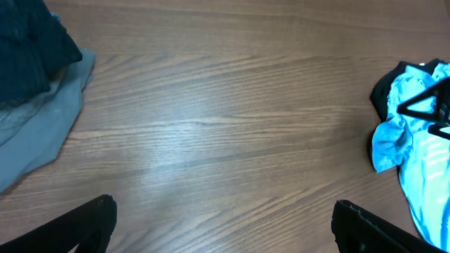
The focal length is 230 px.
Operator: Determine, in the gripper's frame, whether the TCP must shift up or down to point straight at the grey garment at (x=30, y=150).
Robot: It's down in the gripper's frame.
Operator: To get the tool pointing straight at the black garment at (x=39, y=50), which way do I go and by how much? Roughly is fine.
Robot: Just 0.19m to the left and 0.04m up.
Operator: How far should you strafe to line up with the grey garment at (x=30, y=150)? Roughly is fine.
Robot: Should be 0.23m to the left.
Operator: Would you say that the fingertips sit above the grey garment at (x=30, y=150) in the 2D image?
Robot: No.
